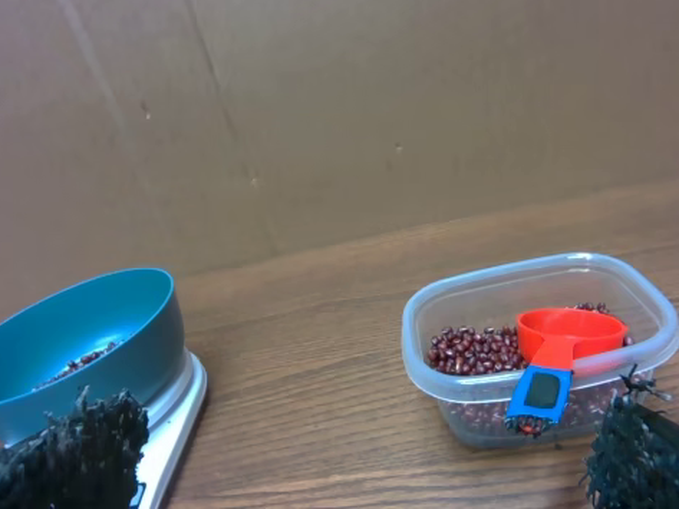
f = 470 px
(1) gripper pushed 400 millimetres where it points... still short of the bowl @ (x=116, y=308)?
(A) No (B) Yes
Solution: A
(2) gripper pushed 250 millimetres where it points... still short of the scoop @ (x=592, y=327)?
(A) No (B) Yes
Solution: A
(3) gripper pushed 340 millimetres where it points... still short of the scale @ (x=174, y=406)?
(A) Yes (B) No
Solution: B
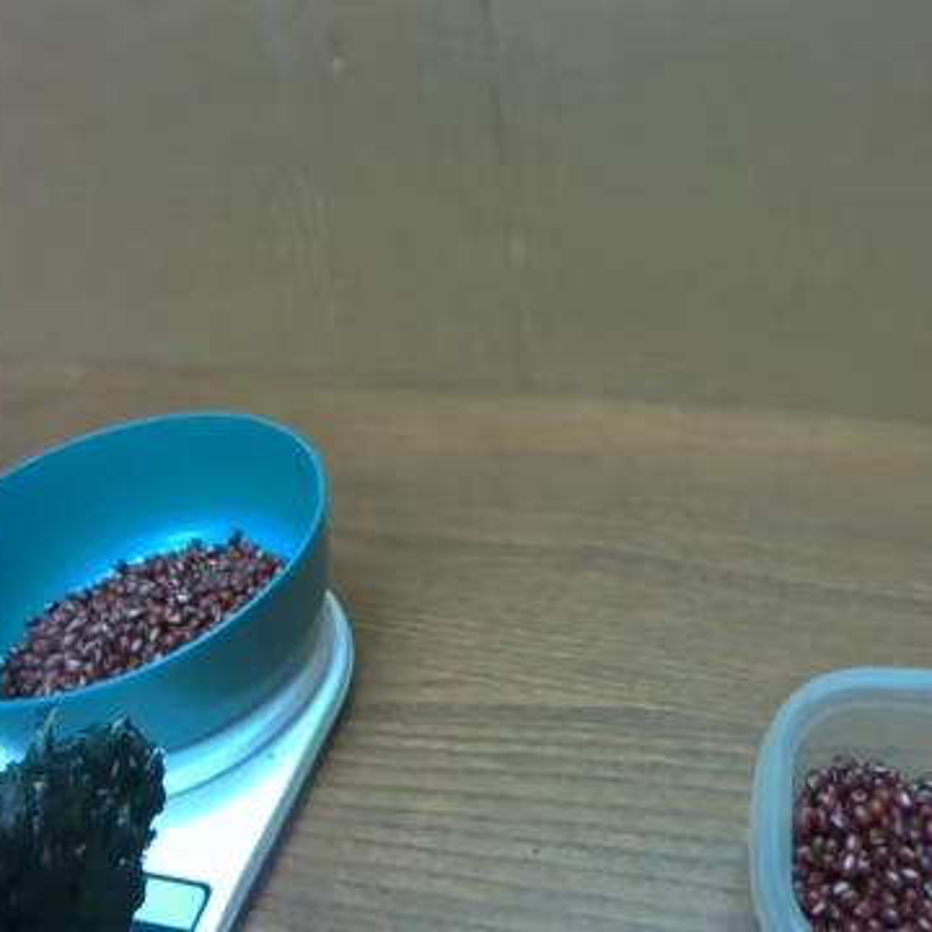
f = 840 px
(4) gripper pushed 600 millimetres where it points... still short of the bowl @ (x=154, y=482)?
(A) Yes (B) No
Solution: B
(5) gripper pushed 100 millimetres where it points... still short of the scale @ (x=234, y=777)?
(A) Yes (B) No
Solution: A
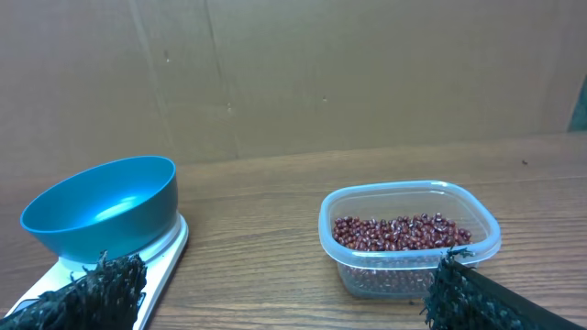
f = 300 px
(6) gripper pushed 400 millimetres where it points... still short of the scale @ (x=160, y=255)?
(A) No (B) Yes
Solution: A
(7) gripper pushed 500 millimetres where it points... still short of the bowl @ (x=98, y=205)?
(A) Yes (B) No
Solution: B
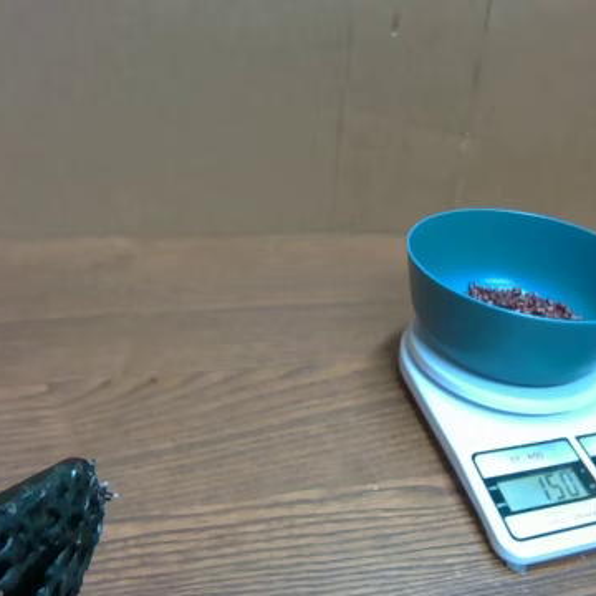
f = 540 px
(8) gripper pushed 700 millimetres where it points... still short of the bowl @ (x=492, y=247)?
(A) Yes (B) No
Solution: B
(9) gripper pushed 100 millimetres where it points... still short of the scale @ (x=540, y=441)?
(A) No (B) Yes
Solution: B
